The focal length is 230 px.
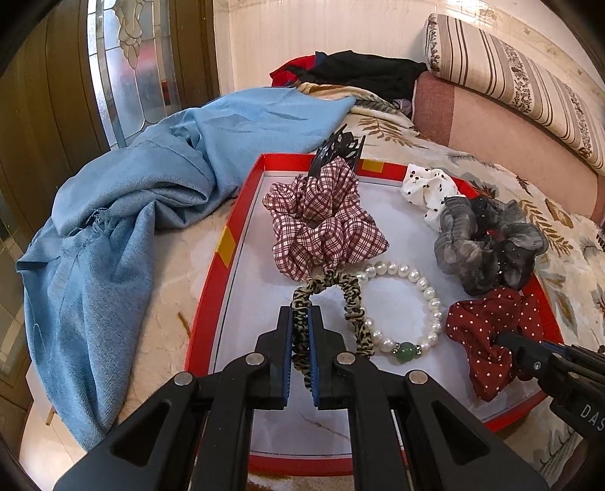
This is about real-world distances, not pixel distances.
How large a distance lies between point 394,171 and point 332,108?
290 mm

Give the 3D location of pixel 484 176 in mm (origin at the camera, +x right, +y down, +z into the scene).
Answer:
(353, -147, 327)

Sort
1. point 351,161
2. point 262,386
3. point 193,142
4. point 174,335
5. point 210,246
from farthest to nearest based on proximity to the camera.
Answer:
point 193,142, point 351,161, point 210,246, point 174,335, point 262,386

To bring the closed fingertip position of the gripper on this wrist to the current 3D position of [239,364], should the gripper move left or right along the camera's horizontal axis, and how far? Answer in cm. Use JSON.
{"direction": "left", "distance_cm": 2.2}

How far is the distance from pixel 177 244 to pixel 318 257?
0.410ft

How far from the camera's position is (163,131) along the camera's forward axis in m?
0.350

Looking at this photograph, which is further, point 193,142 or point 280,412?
point 193,142

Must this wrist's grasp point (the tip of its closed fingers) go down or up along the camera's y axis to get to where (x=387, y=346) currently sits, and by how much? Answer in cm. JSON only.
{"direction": "down", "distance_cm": 1.9}

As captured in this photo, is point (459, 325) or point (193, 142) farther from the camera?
point (193, 142)

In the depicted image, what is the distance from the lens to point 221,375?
6.9 cm

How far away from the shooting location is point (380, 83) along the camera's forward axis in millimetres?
518

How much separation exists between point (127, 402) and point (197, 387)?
0.097m

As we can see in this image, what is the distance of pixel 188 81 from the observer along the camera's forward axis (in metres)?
0.702

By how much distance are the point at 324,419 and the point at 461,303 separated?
10.9 centimetres

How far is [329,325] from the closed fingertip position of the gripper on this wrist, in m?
0.020

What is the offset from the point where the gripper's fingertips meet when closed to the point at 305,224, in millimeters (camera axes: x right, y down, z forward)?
(3, -53, 21)

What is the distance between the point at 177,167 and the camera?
0.623 feet

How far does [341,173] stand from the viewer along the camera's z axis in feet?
0.516

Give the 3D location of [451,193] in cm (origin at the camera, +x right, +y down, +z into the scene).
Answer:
(13.6, -5.3, 17.3)

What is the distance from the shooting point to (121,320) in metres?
0.113

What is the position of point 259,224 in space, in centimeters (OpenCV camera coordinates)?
(-3.5, -2.4, 19.4)

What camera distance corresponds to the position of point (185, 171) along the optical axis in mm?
191

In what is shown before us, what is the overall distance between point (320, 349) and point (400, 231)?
0.480ft

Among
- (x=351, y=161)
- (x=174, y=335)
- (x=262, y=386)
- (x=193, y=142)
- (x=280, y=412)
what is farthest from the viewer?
(x=193, y=142)

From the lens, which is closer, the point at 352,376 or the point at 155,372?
the point at 352,376

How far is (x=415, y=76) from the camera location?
48.1cm

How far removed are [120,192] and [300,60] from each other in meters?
0.829
